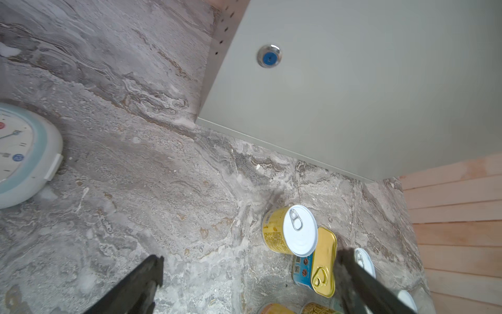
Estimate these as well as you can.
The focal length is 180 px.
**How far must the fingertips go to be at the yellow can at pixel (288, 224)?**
0.203 m

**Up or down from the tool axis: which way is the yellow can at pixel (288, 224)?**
down

